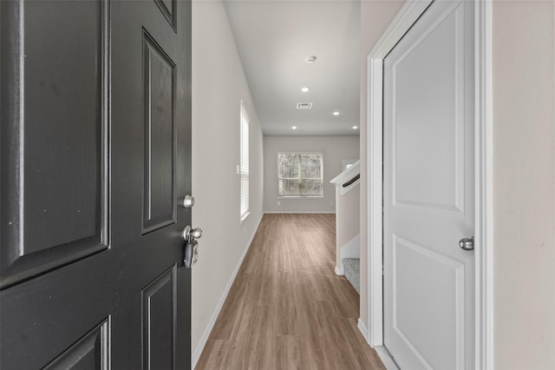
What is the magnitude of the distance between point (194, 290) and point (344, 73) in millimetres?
3636

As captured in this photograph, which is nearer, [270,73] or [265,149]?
[270,73]

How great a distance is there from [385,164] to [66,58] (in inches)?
63.6

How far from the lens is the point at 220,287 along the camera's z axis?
2219 millimetres

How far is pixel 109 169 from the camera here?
0.53 meters

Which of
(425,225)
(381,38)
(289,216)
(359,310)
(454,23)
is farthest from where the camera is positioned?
(289,216)

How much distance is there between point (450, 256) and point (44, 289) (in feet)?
4.23

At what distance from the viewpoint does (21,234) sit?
0.36m

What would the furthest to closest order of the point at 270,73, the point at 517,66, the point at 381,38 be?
the point at 270,73, the point at 381,38, the point at 517,66

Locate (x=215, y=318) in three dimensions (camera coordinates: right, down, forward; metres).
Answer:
(-0.48, 1.03, 1.99)

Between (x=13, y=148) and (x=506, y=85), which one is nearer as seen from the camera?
(x=13, y=148)

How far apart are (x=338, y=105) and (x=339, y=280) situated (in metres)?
3.98

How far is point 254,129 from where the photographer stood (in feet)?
18.4

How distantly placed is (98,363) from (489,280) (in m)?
1.11

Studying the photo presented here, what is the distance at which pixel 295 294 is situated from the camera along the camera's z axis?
2.50 m

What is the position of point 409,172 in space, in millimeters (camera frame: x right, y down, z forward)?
(709, -67, 1384)

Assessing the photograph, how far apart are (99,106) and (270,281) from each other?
2.61m

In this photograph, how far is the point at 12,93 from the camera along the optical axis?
1.13ft

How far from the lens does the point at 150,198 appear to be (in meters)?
0.70

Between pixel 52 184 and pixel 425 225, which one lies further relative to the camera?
pixel 425 225

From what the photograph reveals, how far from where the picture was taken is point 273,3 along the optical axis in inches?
91.5

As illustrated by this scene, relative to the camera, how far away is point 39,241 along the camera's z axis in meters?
0.38

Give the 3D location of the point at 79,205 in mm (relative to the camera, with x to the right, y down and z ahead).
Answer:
(-353, 36, 459)
